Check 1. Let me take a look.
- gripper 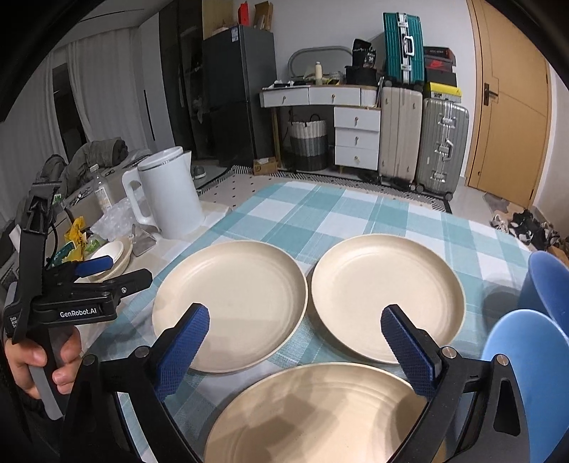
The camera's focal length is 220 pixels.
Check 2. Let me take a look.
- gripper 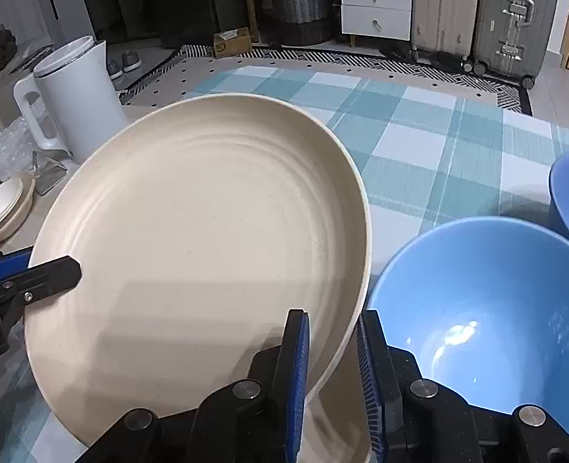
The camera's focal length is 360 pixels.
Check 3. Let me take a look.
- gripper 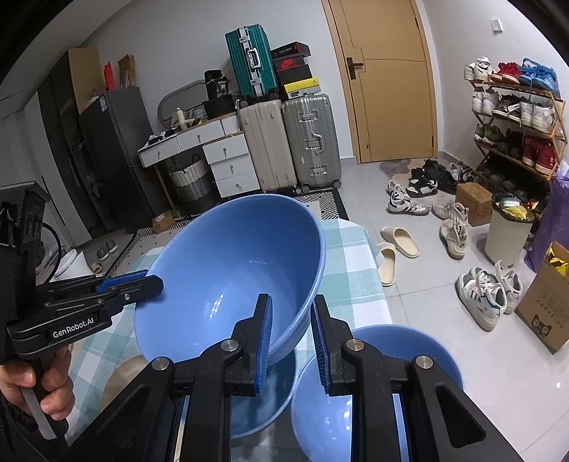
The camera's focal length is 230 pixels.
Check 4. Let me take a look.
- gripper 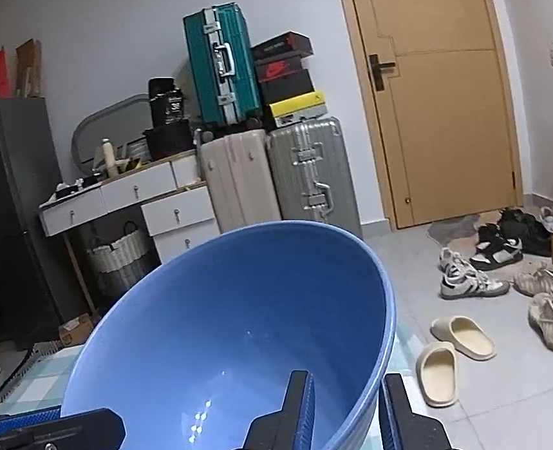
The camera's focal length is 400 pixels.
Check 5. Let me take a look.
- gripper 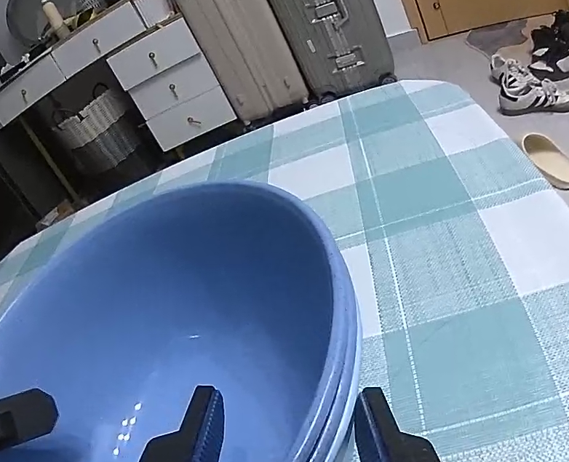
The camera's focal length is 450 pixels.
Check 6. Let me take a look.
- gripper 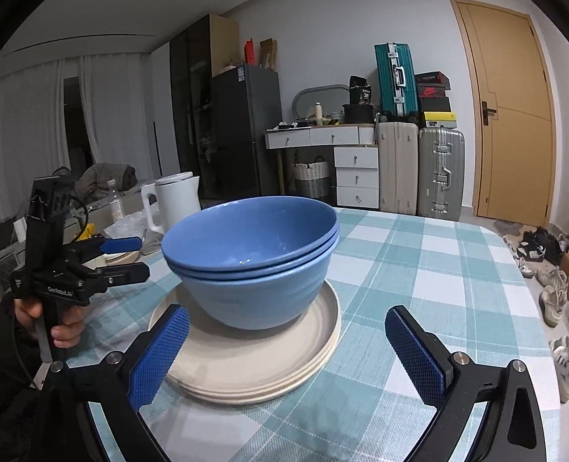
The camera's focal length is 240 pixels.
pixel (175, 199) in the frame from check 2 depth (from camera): 19.7 centimeters.
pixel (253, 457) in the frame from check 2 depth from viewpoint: 6.5 centimeters.
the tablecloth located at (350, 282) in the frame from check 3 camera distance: 42.6 centimeters.
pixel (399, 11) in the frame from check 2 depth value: 152.1 centimeters.
